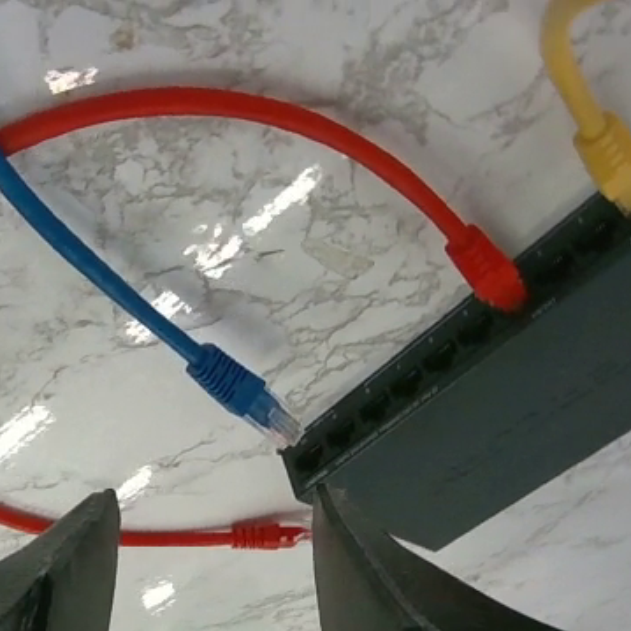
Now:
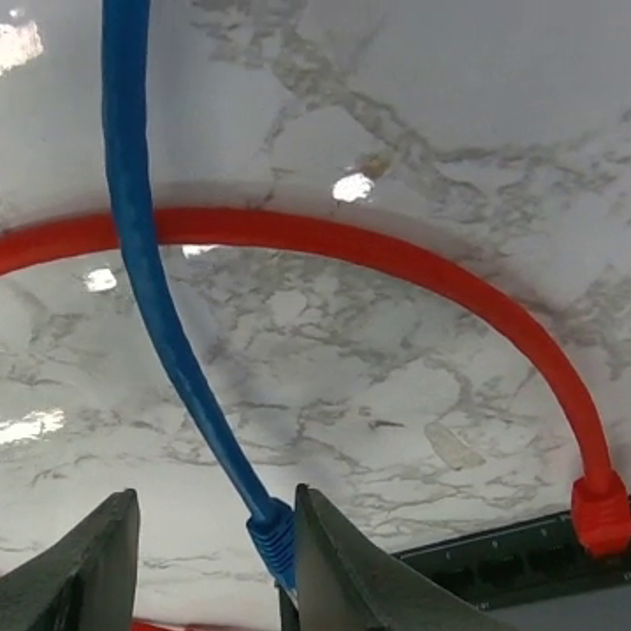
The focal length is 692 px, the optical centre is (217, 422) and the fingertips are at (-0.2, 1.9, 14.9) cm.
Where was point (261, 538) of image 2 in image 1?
[202, 377]
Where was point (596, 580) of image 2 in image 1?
[513, 329]
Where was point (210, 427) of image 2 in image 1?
[131, 307]
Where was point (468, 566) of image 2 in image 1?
[415, 367]
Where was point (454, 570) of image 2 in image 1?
[407, 376]
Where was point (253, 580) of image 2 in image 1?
[259, 455]
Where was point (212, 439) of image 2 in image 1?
[139, 316]
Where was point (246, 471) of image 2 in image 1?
[179, 335]
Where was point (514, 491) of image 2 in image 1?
[418, 283]
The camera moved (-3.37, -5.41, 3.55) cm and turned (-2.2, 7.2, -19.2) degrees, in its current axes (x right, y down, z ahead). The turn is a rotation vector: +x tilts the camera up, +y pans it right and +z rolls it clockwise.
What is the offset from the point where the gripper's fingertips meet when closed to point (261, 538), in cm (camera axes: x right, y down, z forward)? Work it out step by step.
In image 1: (202, 377)
Lens distortion: small
Corrected for the turn = (202, 377) rotated by (2.2, -7.2, 19.2) degrees = (136, 333)
Disparity in y = 333 - 538 = -205 px
Pixels from centre = 333 - 422 = -89 px
Depth = (focal length * move down - pixels from centre * move ahead) / disparity = (692 * (-5.41) - (-89) * 3.55) / (-205) = (-3743.72 - (-315.95)) / (-205) = -3427.77 / (-205) = 16.7 cm
Right of the camera = (x - centre x) * depth / focal length = (261 - 217) * 16.7 / 692 = 1.1 cm
Down from the camera = (y - centre y) * depth / focal length = (538 - 422) * 16.7 / 692 = 2.8 cm
From the fingertips = (right, down, depth) - fingertips = (1.1, 2.8, 16.7) - (-0.2, 1.9, 14.9) = (1.3, 0.9, 1.8) cm
Would closing now pinch that exact spot? no
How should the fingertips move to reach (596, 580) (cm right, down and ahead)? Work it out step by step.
In image 1: (513, 329)
Lens distortion: small
Corrected for the turn = (513, 329) rotated by (2.2, -7.2, 19.2) degrees = (435, 392)
Disparity in y = 392 - 580 = -188 px
Pixels from centre = 392 - 422 = -30 px
Depth = (focal length * move down - pixels from centre * move ahead) / disparity = (692 * (-5.41) - (-30) * 3.55) / (-188) = (-3743.72 - (-106.5)) / (-188) = -3637.22 / (-188) = 19.3 cm
Right of the camera ~ 10.7 cm
Down from the camera ~ 4.5 cm
From the fingertips = (right, down, depth) - fingertips = (10.7, 4.5, 19.3) - (-0.2, 1.9, 14.9) = (10.9, 2.6, 4.4) cm
Would closing now pinch that exact spot? no
